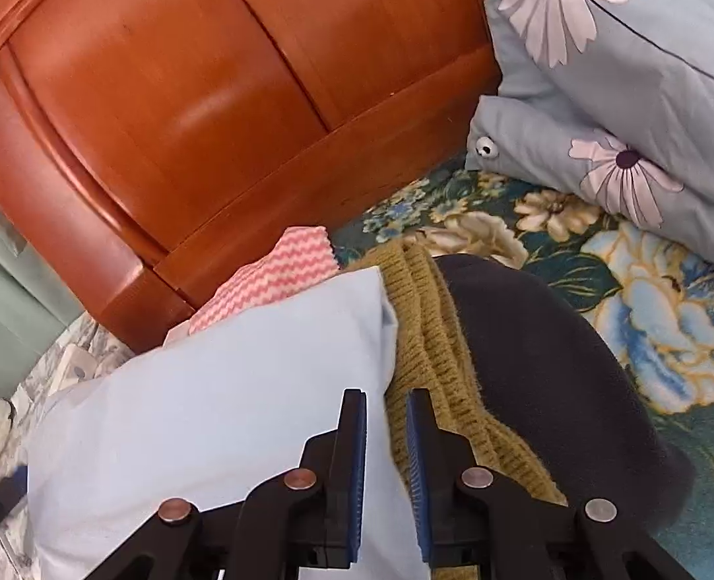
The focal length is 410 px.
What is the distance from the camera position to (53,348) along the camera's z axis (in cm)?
66.9

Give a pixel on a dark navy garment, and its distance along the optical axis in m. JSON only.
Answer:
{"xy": [548, 370], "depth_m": 0.181}

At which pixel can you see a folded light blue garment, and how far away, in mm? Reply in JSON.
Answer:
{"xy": [199, 436], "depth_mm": 177}

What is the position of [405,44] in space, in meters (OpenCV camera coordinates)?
(0.056, -0.304, 0.432)

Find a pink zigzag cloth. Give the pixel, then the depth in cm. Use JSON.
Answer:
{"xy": [284, 272], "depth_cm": 48.8}

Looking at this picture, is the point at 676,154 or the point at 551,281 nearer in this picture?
the point at 676,154

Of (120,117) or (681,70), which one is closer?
(681,70)

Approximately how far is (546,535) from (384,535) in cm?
7.0

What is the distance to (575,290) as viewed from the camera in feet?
1.06

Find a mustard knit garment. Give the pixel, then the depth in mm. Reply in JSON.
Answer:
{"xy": [443, 351], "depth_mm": 169}

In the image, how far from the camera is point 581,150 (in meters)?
0.33

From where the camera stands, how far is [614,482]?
13.8cm

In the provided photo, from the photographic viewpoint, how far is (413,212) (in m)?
0.50

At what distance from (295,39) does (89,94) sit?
0.816 feet

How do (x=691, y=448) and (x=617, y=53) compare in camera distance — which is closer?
(x=691, y=448)

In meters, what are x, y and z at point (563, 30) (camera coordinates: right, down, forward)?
(0.200, -0.261, 0.303)

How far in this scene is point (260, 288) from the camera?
1.583ft

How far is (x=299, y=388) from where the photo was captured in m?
0.17

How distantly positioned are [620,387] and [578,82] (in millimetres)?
325

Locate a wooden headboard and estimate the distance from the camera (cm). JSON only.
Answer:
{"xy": [251, 41], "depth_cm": 38.0}

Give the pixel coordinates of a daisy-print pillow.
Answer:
(712,61)

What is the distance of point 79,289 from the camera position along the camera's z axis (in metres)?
0.48

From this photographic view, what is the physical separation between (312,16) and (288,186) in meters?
0.22
